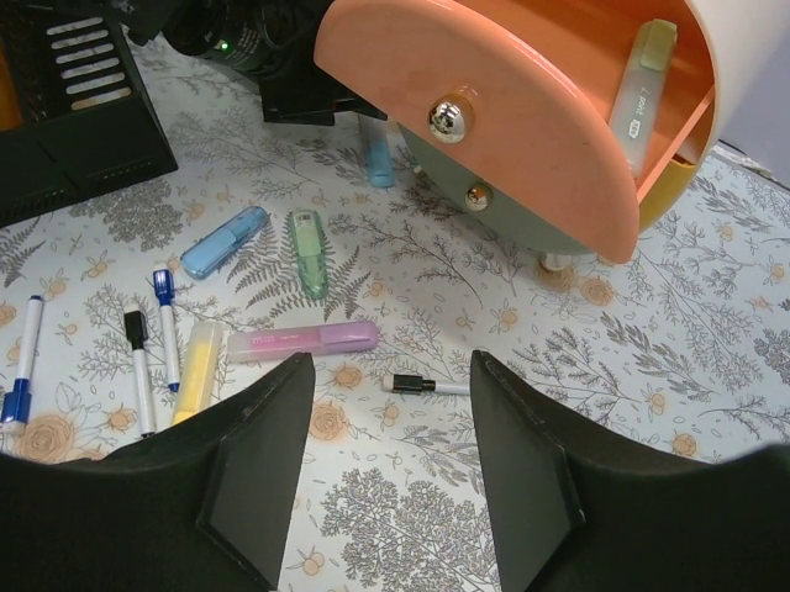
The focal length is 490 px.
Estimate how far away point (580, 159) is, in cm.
21.4
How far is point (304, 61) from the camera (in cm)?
34.8
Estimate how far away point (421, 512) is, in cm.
35.1
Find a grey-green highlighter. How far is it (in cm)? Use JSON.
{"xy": [648, 79], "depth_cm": 27.2}
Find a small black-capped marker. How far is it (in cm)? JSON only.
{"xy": [426, 385], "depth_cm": 38.0}
